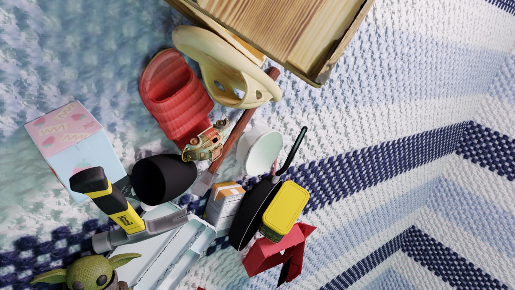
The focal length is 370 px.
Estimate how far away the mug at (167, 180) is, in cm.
67.1
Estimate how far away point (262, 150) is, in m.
0.783
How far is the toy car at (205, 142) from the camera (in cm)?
65.9
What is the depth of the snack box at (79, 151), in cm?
51.1
